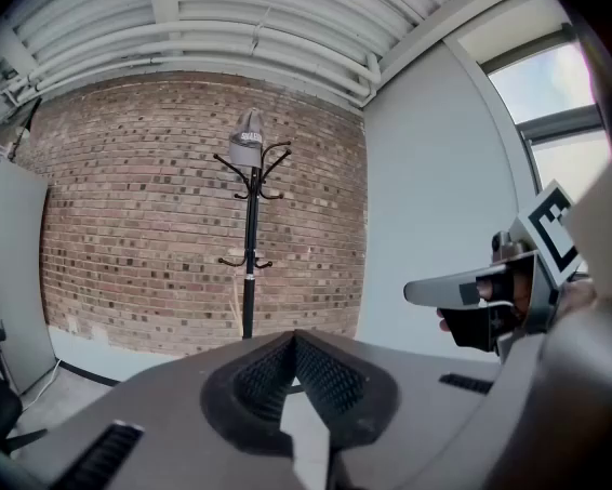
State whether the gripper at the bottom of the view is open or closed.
The gripper looks closed, with its fingers meeting at the tips.
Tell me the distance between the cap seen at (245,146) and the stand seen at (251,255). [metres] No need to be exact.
Around 0.47 m
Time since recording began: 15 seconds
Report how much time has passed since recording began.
15 seconds have passed since recording began.
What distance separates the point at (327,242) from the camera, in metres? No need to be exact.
Around 1.26 m
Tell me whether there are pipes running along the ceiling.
Yes, there are pipes.
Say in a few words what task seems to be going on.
Handling a cap on a coat stand
